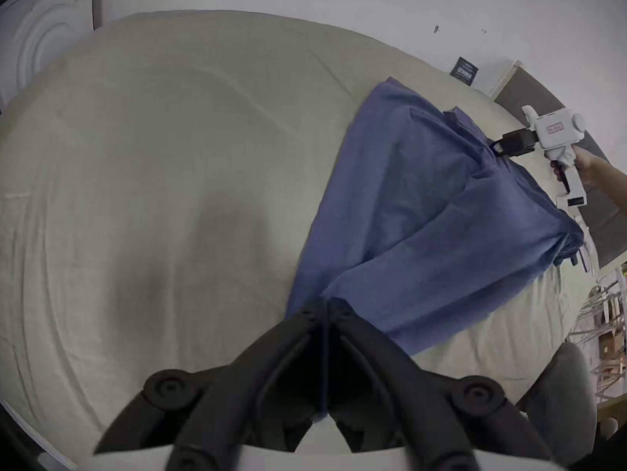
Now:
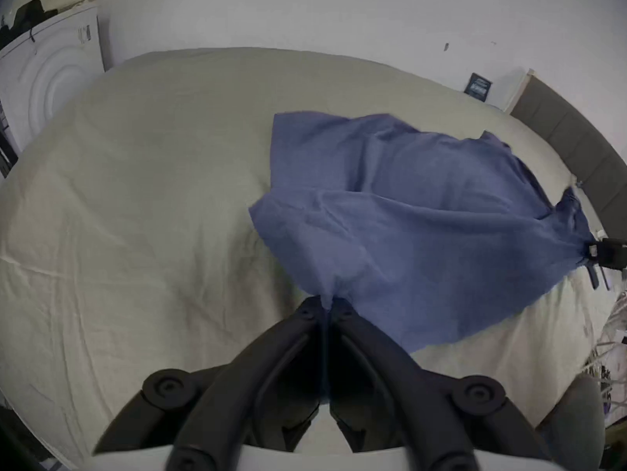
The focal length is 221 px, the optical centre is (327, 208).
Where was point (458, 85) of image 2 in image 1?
[444, 66]
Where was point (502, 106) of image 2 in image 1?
[487, 92]
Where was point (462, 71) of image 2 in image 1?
[450, 54]
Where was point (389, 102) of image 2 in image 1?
[377, 65]
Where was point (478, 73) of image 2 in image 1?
[465, 58]
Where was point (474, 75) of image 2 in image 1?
[461, 59]
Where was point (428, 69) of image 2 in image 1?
[415, 48]
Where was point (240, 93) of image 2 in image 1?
[233, 41]
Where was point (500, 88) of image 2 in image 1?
[486, 74]
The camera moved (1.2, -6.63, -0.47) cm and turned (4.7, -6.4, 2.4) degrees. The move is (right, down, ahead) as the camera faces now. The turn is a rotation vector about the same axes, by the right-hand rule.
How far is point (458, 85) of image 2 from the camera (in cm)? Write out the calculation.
Same point in image 1: (444, 66)
Lens distortion: too large to triangulate
Depth by eye: about 93.2 cm
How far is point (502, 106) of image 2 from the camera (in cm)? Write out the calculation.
Same point in image 1: (487, 92)
Lens distortion: too large to triangulate
Depth by eye: about 101.7 cm
